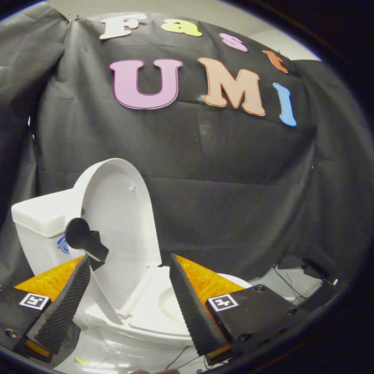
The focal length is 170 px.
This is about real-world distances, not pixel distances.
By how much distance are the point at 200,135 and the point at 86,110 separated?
0.497 metres

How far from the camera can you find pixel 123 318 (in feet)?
0.821

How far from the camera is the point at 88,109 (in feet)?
1.808

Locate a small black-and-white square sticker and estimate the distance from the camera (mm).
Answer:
[33, 300], 39 mm

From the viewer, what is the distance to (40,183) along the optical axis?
51.3cm

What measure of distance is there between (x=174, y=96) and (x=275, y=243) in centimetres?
105.5

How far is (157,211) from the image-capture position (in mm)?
708

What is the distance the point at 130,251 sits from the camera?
1.327ft

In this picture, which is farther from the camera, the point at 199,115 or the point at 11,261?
the point at 199,115

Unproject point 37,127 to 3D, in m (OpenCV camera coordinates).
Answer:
(-0.591, -0.310, 0.459)

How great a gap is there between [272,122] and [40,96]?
1.107 m

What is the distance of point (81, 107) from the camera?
0.539 metres

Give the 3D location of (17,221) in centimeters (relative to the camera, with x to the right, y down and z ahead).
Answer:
(-30.3, 7.3, 18.7)

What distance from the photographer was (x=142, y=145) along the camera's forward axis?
25.48 inches

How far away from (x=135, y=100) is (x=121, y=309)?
0.803m

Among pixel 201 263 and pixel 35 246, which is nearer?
pixel 35 246

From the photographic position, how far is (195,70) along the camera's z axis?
22.98 inches

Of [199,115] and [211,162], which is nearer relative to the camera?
[199,115]
